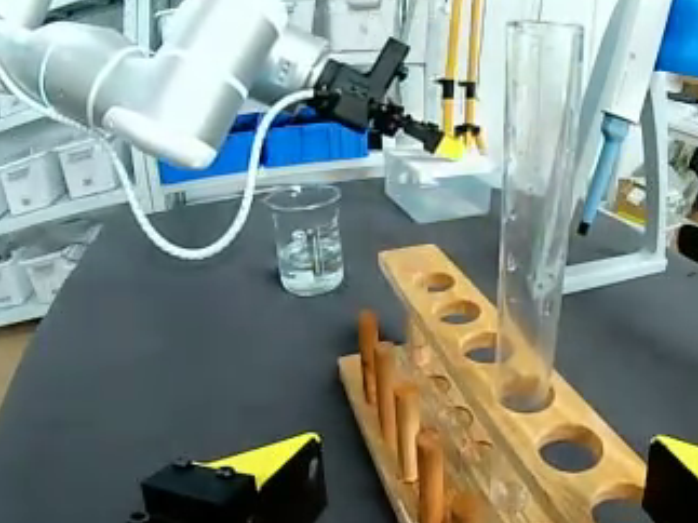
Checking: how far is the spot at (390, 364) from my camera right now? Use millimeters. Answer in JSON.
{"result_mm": 204}

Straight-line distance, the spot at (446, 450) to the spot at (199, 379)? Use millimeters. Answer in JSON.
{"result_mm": 187}

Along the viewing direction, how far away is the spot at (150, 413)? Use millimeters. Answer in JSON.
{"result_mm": 283}

